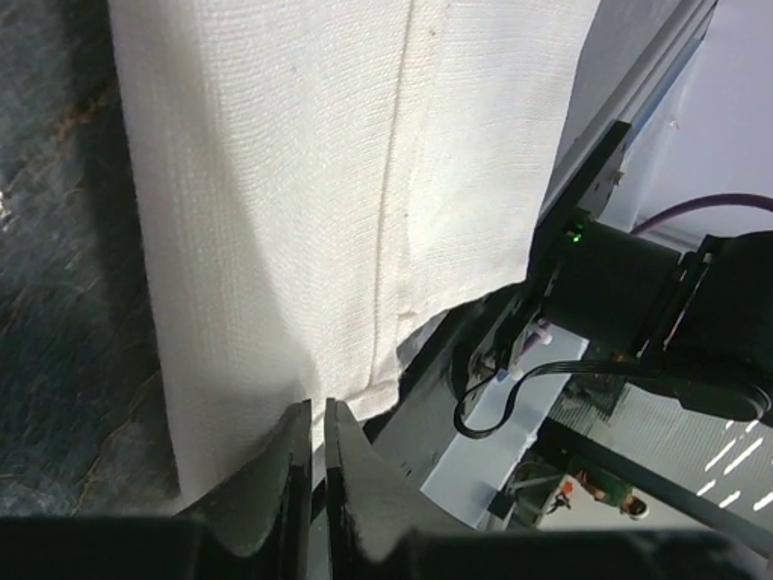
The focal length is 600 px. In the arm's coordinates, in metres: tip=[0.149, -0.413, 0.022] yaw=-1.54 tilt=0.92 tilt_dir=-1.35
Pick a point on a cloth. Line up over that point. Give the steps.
Cloth: pixel (347, 134)
Going straight down, the gripper lands at: (273, 388)
Gap right in the picture ≈ 0.025 m
Gap up in the picture ≈ 0.061 m
Picture right, in the arm's axes = (cos(yaw), sin(yaw)) = (cos(-1.54), sin(-1.54)) = (0.031, -1.000)
Picture up, in the arm's axes = (-sin(yaw), cos(yaw)) = (1.000, 0.031)
Move = gap right × picture right + gap up × picture up = 0.025 × (0.031, -1.000) + 0.061 × (1.000, 0.031) = (0.062, -0.023) m
New position = tip + move = (0.149, -0.413) + (0.062, -0.023) = (0.211, -0.436) m
Length of the move = √(0.062² + (-0.023)²) = 0.066 m
Lined up already (within 0.02 m)? 0.066 ≥ 0.02, so no
